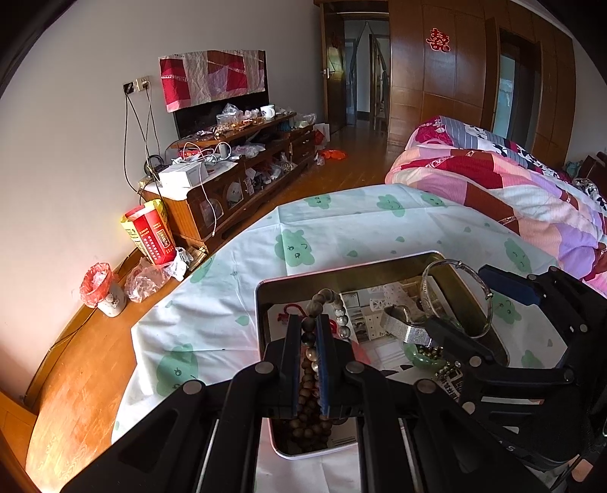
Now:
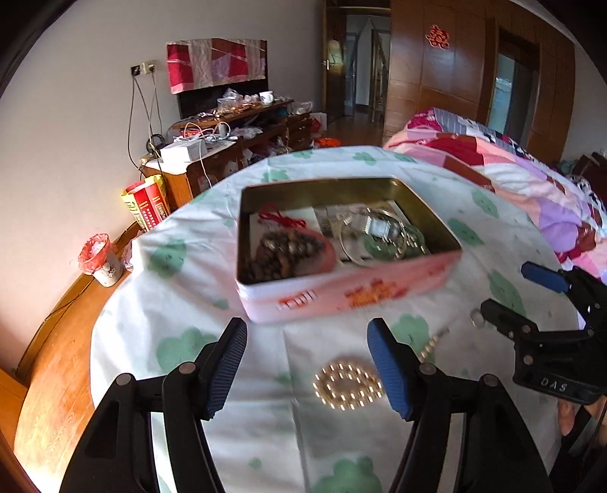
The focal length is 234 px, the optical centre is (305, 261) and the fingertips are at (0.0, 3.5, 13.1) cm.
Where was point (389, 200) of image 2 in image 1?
[427, 275]
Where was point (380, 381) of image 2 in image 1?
out of view
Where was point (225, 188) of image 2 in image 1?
[232, 260]
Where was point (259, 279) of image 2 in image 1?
[298, 437]
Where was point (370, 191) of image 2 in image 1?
[407, 268]
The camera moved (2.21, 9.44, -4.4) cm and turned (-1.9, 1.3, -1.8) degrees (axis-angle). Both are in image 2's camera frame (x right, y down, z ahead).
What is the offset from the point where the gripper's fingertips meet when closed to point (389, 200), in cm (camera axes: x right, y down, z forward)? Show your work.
Match in image 1: (427, 275)
Lens distortion: too large to triangulate
Depth ≈ 29.6 cm
Right of the camera ≈ 11.3 cm
Down from the camera ≈ -8.3 cm
Offset = (right, down, depth) - fingertips = (11.3, -8.3, 29.6) - (0.0, 3.5, 13.1) = (11.3, -11.8, 16.5) cm
If I closed now, would that point be between the fingertips? no
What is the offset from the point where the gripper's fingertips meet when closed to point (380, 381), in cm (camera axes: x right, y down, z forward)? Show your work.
Match in image 1: out of view, so can't triangulate
Depth ≈ 14.2 cm
Right of the camera ≈ 5.2 cm
Down from the camera ≈ 8.4 cm
Offset = (right, down, depth) - fingertips = (5.2, 8.4, 14.2) - (0.0, 3.5, 13.1) = (5.2, 4.9, 1.1) cm
If I closed now, would that point be between the fingertips? no
